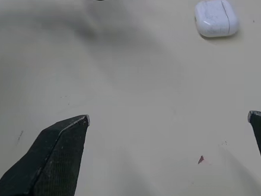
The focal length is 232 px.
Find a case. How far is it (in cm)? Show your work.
Position in the image: (216, 18)
Opposite edges: (195, 20), (236, 16)
Apparent span = √((236 - 195)² + (20 - 16)²) = 41 px
Real span ≈ 4.6 cm
Depth = focal length · real span / apparent span = 232 · 4.6 / 41 = 26.0 cm
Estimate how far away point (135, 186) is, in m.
0.16
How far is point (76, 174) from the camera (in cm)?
8.5
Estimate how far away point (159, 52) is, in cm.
25.7
